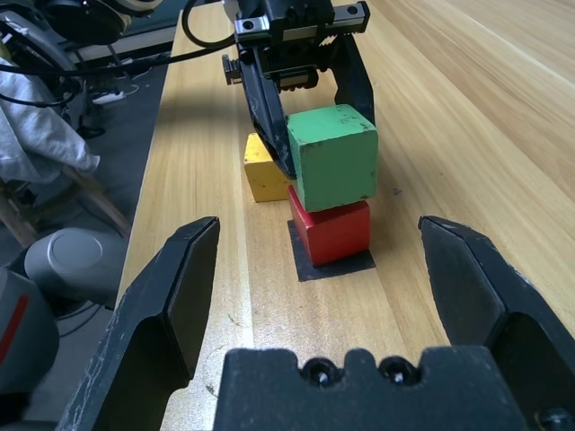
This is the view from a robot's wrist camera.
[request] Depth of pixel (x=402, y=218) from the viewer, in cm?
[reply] 24.4 cm
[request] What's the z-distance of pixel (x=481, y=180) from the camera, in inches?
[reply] 10.1 in
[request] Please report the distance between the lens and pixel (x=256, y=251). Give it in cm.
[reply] 24.4 cm
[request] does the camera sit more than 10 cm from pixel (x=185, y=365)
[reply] no
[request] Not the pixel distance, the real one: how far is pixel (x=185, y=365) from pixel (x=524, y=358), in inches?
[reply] 3.0 in
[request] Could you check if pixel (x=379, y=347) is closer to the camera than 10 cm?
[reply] no
